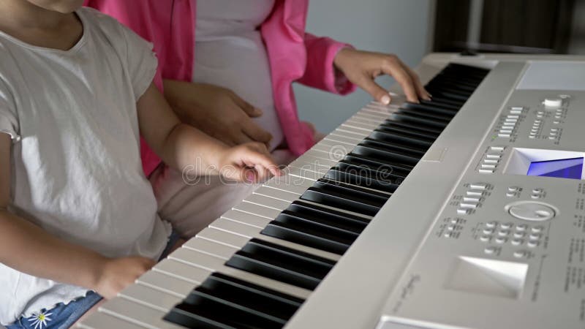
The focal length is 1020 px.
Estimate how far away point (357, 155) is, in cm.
114.7
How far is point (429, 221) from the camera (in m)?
0.97
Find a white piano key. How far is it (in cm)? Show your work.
Position in the image: (235, 273)
Edges: (171, 254), (307, 296)
Apparent size = √((307 - 171)² + (296 - 254)²) = 142 px
True size ≈ 12.9 cm
Distance from the camera = focal length × true size / apparent size = 1020 × 12.9 / 142 = 92.7 cm
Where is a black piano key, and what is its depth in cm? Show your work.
Position in the image: (246, 297)
Edges: (197, 287), (296, 309)
Apparent size = √((296 - 197)² + (309 - 287)²) = 101 px
True size ≈ 8.8 cm
Distance from the camera = focal length × true size / apparent size = 1020 × 8.8 / 101 = 88.9 cm
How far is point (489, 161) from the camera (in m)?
1.09
